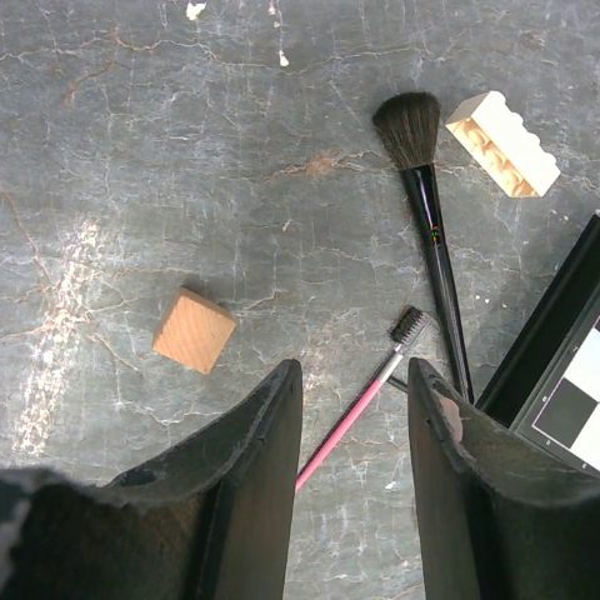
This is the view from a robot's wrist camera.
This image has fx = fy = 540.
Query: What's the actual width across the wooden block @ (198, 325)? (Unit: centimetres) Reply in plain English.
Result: The width of the wooden block @ (198, 325) is 3.0 cm.
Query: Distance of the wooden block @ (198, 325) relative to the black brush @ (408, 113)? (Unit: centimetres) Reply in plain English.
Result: The real-world distance between the black brush @ (408, 113) and the wooden block @ (198, 325) is approximately 15.6 cm.
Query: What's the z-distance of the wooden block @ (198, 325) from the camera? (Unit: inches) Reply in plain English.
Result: In this image, the depth of the wooden block @ (198, 325) is roughly 10.2 in.
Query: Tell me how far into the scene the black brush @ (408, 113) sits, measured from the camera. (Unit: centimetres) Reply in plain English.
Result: The camera sees the black brush @ (408, 113) at a depth of 28.9 cm.
